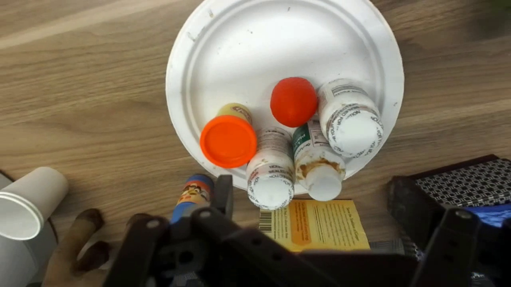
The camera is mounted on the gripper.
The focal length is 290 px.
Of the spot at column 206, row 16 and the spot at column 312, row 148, the spot at column 206, row 16 is lower.
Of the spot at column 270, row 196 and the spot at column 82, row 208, the spot at column 270, row 196 is higher.
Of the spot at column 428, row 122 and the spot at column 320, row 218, the spot at column 428, row 122 is lower.
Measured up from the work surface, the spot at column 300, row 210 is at 2 cm.
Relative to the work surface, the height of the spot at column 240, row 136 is 5 cm.
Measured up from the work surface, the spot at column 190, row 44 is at 2 cm.
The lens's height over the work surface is 28 cm.
